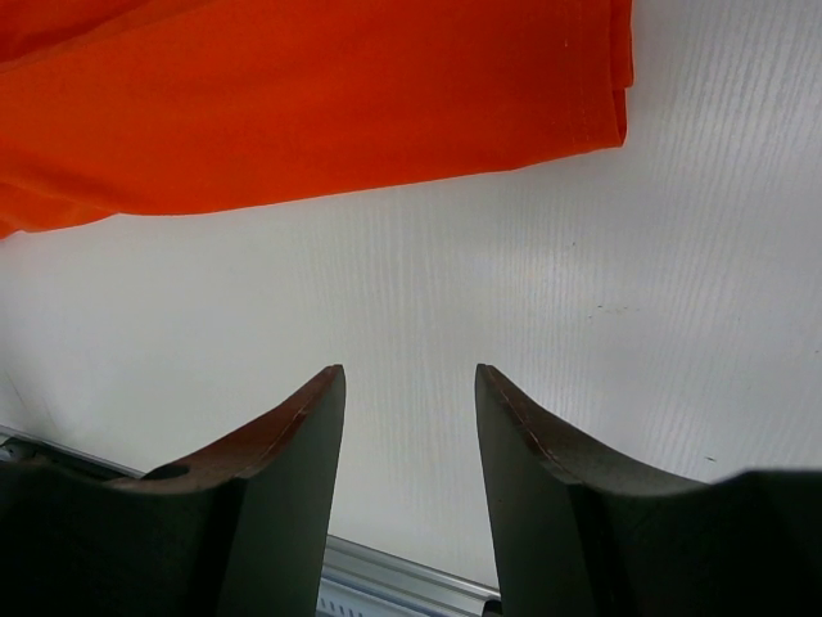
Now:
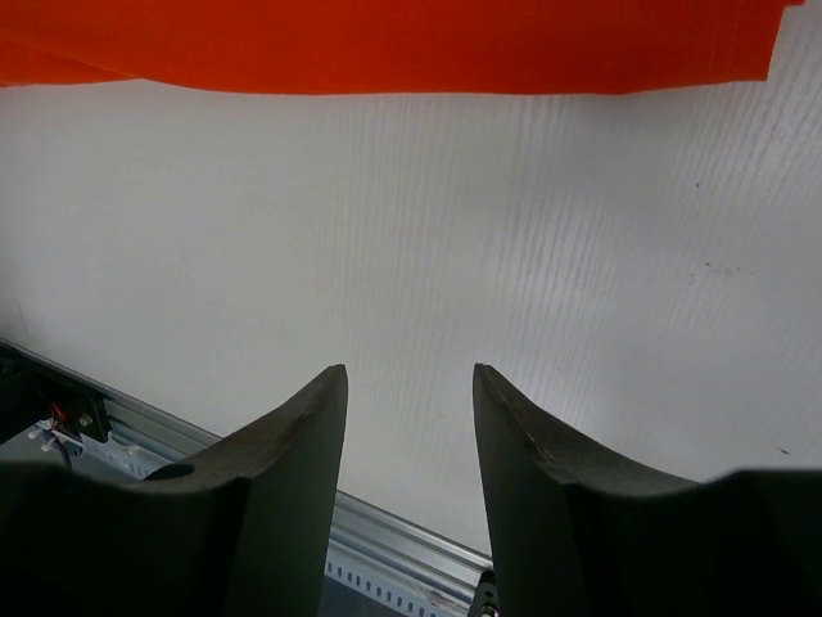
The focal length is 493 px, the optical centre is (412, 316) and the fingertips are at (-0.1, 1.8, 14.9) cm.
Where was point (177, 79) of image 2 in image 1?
[149, 210]
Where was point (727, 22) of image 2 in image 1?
[577, 109]
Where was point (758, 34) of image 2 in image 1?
[603, 115]
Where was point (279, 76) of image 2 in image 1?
[232, 198]
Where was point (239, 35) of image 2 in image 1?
[194, 171]
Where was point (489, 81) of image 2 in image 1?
[403, 176]
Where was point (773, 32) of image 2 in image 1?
[621, 110]
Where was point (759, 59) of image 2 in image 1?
[610, 133]
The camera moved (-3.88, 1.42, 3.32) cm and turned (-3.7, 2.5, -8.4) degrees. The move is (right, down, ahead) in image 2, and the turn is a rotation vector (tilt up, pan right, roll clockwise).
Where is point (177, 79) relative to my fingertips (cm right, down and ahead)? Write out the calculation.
In image 1: (149, 210)
Lens distortion: small
With the camera's turn undone = (149, 210) rotated by (3.7, -2.5, 8.4) degrees = (137, 132)
Shift in y = 132 - 79 = 53 px
Pixels from centre = 132 - 316 = -184 px
Depth = (focal length · move down - pixels from centre · move ahead) / shift = (493 · 1.42 - (-184) · 3.32) / 53 = (700.06 - (-610.88)) / 53 = 1310.94 / 53 = 24.7 cm
Right of the camera ≈ -12.0 cm
Down from the camera ≈ -12.1 cm
From the fingertips = (right, down, depth) - fingertips = (-12.0, -12.1, 24.7) - (-0.1, 1.8, 14.9) = (-11.9, -13.9, 9.8) cm
Between the fingers? no
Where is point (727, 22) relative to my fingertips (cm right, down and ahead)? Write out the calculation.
In image 1: (577, 109)
Lens distortion: small
With the camera's turn undone = (577, 109) rotated by (3.7, -2.5, 8.4) degrees = (589, 100)
Shift in x = 589 - 727 = -138 px
Pixels from centre = 589 - 412 = 177 px
Depth = (focal length · move right - pixels from centre · move ahead) / shift = (493 · (-3.88) - 177 · 3.32) / (-138) = (-1912.84 - 587.64) / (-138) = -2500.48 / (-138) = 18.1 cm
Right of the camera ≈ 11.8 cm
Down from the camera ≈ -11.0 cm
From the fingertips = (right, down, depth) - fingertips = (11.8, -11.0, 18.1) - (-0.1, 1.8, 14.9) = (11.9, -12.8, 3.2) cm
Between the fingers? no
